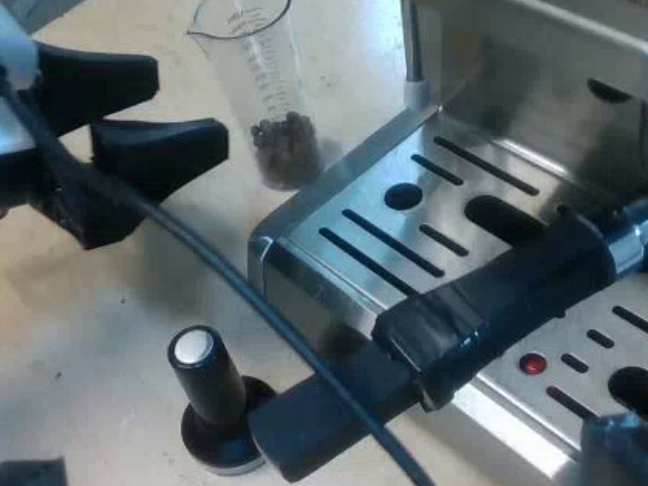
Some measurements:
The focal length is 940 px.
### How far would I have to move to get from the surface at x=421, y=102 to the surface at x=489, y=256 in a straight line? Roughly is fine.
9cm.

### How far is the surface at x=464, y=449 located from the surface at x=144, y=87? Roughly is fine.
27cm.

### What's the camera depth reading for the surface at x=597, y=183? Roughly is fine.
44cm.

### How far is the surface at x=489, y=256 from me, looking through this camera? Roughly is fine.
43cm.

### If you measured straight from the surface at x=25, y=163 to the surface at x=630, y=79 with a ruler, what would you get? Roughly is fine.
29cm.

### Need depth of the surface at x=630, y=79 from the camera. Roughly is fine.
22cm.

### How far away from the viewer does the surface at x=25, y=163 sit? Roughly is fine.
43cm.

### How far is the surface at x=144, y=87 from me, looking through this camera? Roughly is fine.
53cm.

